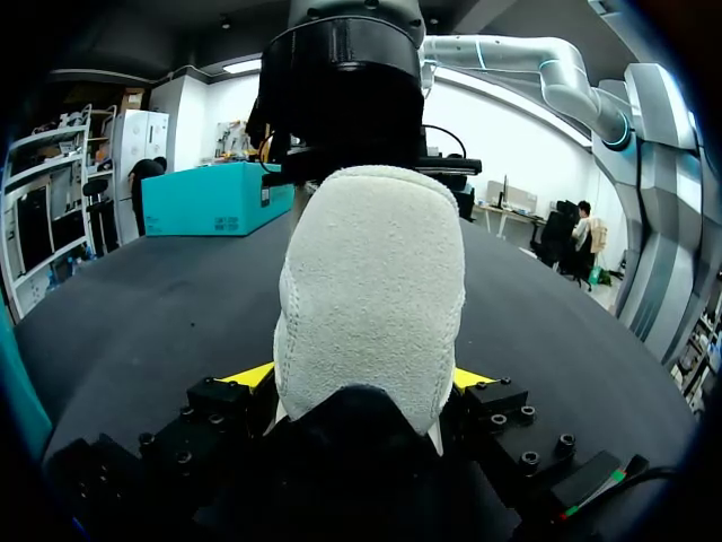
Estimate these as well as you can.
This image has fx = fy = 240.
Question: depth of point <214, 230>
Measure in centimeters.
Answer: around 39.9 cm

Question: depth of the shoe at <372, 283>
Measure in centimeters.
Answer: around 6.8 cm

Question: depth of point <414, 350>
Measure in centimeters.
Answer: around 6.6 cm

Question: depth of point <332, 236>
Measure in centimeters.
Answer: around 7.1 cm

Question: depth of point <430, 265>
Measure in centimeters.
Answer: around 6.9 cm

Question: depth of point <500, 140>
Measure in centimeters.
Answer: around 262.0 cm

